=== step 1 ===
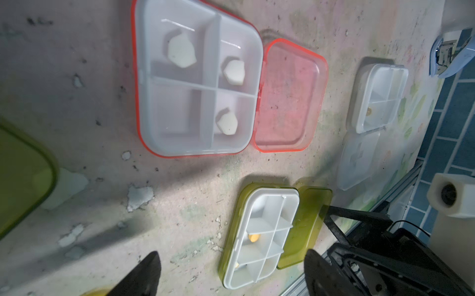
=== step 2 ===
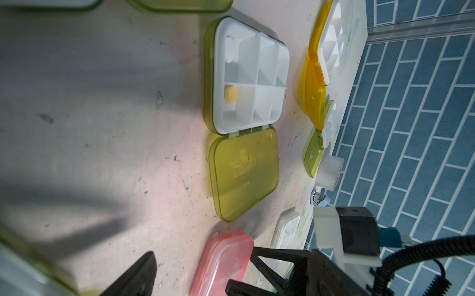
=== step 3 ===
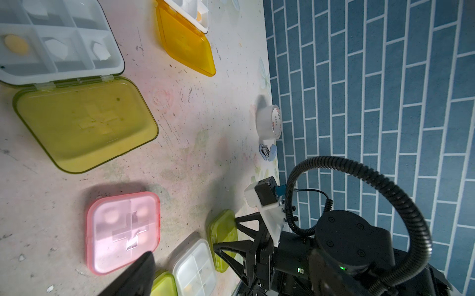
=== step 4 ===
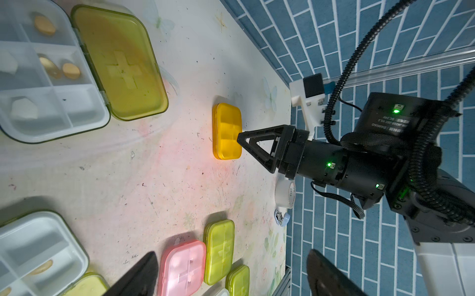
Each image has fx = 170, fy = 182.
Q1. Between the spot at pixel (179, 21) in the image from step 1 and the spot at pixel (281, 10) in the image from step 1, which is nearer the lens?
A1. Weighing the spot at pixel (281, 10) in the image from step 1 against the spot at pixel (179, 21) in the image from step 1 for camera distance, the nearer is the spot at pixel (179, 21) in the image from step 1.

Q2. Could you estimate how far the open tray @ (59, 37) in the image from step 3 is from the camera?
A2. Relative to the camera, the open tray @ (59, 37) in the image from step 3 sits at a depth of 13.5 cm.

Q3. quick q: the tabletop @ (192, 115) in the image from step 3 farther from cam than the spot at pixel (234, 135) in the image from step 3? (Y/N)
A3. N.

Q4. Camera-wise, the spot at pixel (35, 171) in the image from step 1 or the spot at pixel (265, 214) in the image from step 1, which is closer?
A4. Between the spot at pixel (35, 171) in the image from step 1 and the spot at pixel (265, 214) in the image from step 1, the lens is nearest to the spot at pixel (35, 171) in the image from step 1.

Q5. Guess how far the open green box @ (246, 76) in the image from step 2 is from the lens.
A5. The camera sees the open green box @ (246, 76) in the image from step 2 at a depth of 12.8 cm.

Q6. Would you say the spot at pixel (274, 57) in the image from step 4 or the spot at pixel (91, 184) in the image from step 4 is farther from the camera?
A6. Checking the spot at pixel (274, 57) in the image from step 4 against the spot at pixel (91, 184) in the image from step 4, the farther from the camera turns out to be the spot at pixel (274, 57) in the image from step 4.

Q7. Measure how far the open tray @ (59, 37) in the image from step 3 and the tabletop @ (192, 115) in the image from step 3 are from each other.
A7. In the real scene, the open tray @ (59, 37) in the image from step 3 and the tabletop @ (192, 115) in the image from step 3 are separated by 16.2 cm, point to point.

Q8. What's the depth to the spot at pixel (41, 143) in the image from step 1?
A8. Along the camera's viewing axis, the spot at pixel (41, 143) in the image from step 1 is 7.1 cm out.

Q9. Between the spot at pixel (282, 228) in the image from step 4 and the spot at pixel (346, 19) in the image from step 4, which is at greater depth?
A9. In terms of distance to the camera, between the spot at pixel (282, 228) in the image from step 4 and the spot at pixel (346, 19) in the image from step 4 the larger belongs to the spot at pixel (282, 228) in the image from step 4.

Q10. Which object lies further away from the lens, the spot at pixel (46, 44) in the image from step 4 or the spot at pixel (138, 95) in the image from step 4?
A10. Ranking the spot at pixel (46, 44) in the image from step 4 and the spot at pixel (138, 95) in the image from step 4 by depth, the farther comes out as the spot at pixel (138, 95) in the image from step 4.

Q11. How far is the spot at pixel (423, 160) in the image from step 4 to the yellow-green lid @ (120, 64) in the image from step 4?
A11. The straight-line distance between the spot at pixel (423, 160) in the image from step 4 and the yellow-green lid @ (120, 64) in the image from step 4 is 32.7 cm.

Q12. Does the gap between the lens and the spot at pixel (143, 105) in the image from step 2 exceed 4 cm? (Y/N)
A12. Y.

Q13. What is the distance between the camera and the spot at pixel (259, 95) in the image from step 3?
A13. Measured from the camera, the spot at pixel (259, 95) in the image from step 3 is 48.8 cm away.

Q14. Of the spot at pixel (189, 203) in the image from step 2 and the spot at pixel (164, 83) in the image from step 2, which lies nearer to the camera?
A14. The spot at pixel (189, 203) in the image from step 2 and the spot at pixel (164, 83) in the image from step 2 differ in depth, and the closer of them is the spot at pixel (164, 83) in the image from step 2.

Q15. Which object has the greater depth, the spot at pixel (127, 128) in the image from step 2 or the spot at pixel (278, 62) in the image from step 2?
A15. Depth comparison of the spot at pixel (127, 128) in the image from step 2 and the spot at pixel (278, 62) in the image from step 2: the farther is the spot at pixel (278, 62) in the image from step 2.

